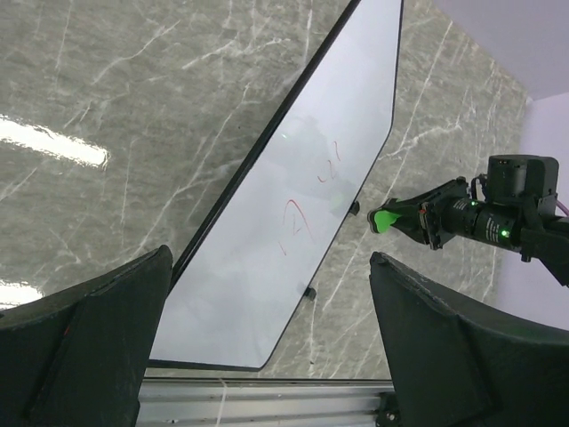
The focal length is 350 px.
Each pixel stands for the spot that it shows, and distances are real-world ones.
Question: So how far is the point at (265, 158) from the point at (463, 136)?
Answer: Approximately 62.5 centimetres.

Question: Does the camera see the point at (463, 136) at a greater distance than the point at (253, 125)?
Answer: Yep.

Question: Guess how far the point at (37, 278) is from the lens.
Answer: Approximately 34.9 centimetres.

Question: Can you tell how far the point at (265, 158) is from the camera?
Answer: Approximately 24.6 centimetres.

Question: How far away from the viewer does the point at (280, 178) sit?
Answer: Approximately 28.0 centimetres.

Question: Does the point at (409, 392) appear deeper in the image than the point at (355, 222)?
Answer: Nope.

Question: Compute the norm of the vector from the point at (409, 392) to the point at (355, 222).
Answer: Approximately 47.4 centimetres.

